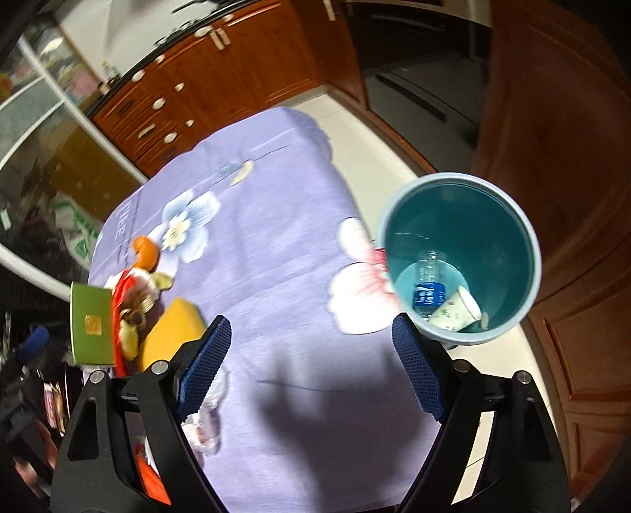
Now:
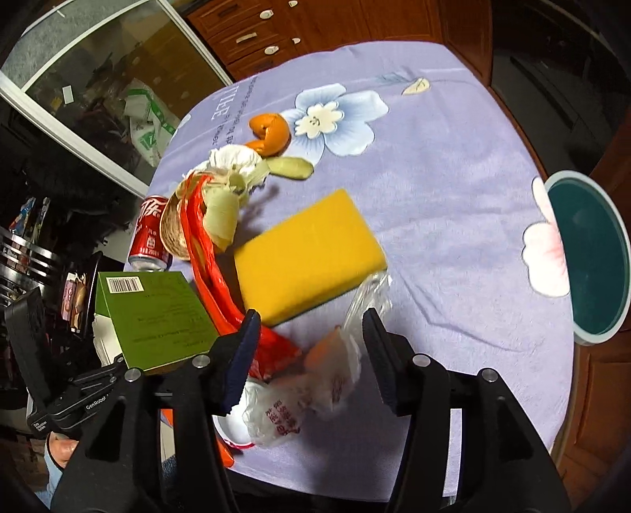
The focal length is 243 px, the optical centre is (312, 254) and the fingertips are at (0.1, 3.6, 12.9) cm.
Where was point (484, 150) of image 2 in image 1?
[290, 216]
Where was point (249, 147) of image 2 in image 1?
[132, 270]
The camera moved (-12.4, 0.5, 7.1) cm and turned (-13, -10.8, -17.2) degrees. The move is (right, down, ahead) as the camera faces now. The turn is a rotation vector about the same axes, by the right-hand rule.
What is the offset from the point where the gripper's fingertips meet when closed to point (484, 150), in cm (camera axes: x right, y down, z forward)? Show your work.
Match in image 1: (290, 216)
Lens distortion: too large to triangulate
Estimated depth ≈ 18.1 cm
Right of the camera ≈ 17.2 cm
Down from the camera ≈ -10.5 cm
From the fingertips = (right, down, depth) - fingertips = (17.2, -10.5, 18.1) - (0.1, 3.6, 12.9) = (17.1, -14.1, 5.2) cm
Between the fingers? no
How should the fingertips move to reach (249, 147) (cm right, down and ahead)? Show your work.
Match in image 1: (132, 270)
Lens distortion: too large to triangulate
Estimated depth ≈ 25.8 cm
Right of the camera ≈ -7.3 cm
Down from the camera ≈ -12.5 cm
From the fingertips = (right, down, depth) - fingertips = (-7.3, -12.5, 25.8) - (0.1, 3.6, 12.9) = (-7.4, -16.1, 12.9) cm
Between the fingers? no
